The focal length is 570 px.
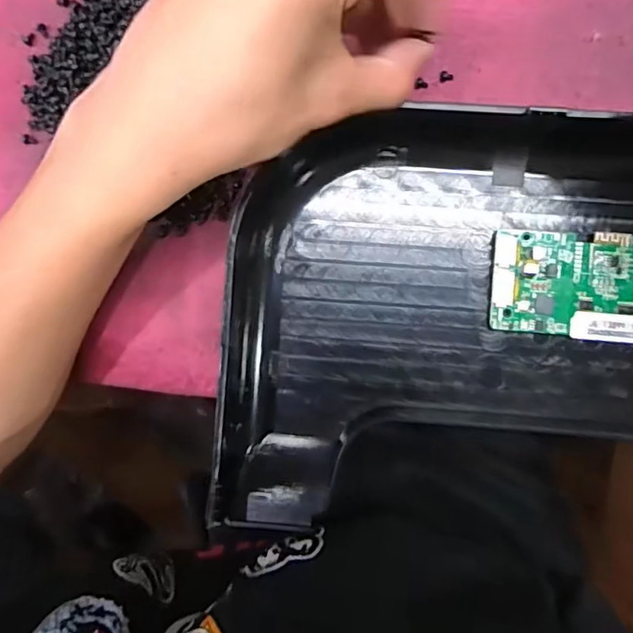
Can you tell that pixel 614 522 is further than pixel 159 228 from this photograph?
Yes

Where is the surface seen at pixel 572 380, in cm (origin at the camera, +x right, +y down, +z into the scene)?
(12.3, 3.0, 27.4)

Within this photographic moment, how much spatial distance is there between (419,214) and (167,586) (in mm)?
279

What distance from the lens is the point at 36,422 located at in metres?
0.271

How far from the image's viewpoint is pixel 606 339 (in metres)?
0.267

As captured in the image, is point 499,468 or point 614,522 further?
point 614,522

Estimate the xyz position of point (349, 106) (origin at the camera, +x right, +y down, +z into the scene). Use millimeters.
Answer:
(12, -76, 201)

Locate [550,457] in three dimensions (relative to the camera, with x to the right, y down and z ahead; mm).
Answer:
(189, 113, 466)

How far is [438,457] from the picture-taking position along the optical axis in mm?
442

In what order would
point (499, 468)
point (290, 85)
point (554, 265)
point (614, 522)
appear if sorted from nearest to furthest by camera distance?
point (290, 85) → point (554, 265) → point (499, 468) → point (614, 522)

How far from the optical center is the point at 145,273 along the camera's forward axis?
0.281 meters

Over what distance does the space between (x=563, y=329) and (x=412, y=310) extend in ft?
0.233

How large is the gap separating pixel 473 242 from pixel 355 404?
0.318ft

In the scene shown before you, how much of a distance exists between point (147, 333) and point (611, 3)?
279 millimetres

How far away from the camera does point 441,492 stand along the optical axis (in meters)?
0.438

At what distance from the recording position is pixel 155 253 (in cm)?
28.0

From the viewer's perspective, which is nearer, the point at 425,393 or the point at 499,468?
the point at 425,393

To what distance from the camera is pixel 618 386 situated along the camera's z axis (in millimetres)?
274

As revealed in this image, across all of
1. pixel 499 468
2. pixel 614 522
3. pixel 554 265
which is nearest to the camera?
pixel 554 265

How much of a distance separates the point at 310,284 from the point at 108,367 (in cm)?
11.2

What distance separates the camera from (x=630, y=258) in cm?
26.4

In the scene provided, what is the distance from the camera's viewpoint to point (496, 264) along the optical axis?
267 millimetres

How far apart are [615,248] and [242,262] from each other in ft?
0.573
